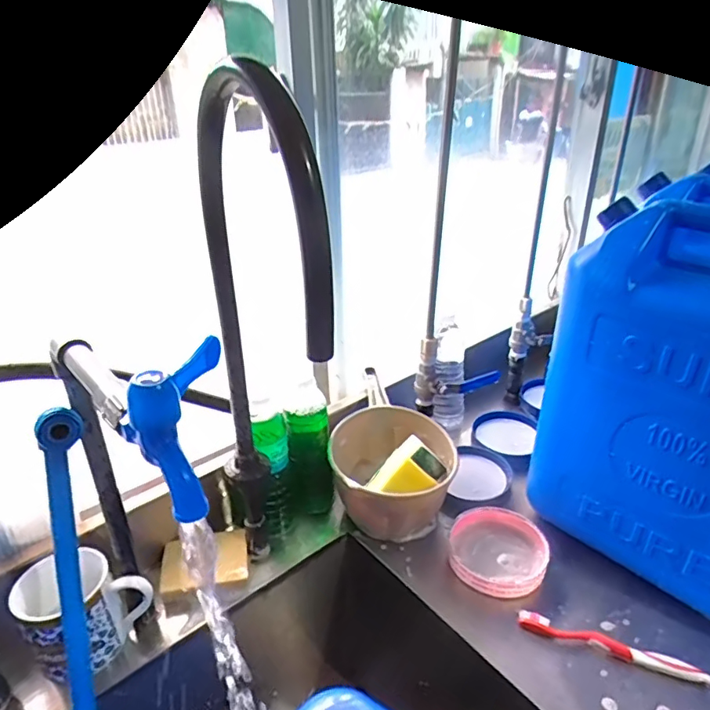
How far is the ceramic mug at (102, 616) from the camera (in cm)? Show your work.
Edges: (106, 557), (37, 661)
Physical span: about 13.3 cm
Apparent span = sqrt((106 - 37)^2 + (661 - 557)^2) = 125 px
Focal length: about 530 px
Distance from the camera = focal length * physical span / apparent span = 530 * 13.3 / 125 = 56.4 cm
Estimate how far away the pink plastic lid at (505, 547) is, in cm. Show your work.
Edges: (448, 552), (550, 552)
Physical span: about 12.8 cm
Apparent span = 550 - 448 = 102 px
Distance from the camera = focal length * physical span / apparent span = 530 * 12.8 / 102 = 66.5 cm
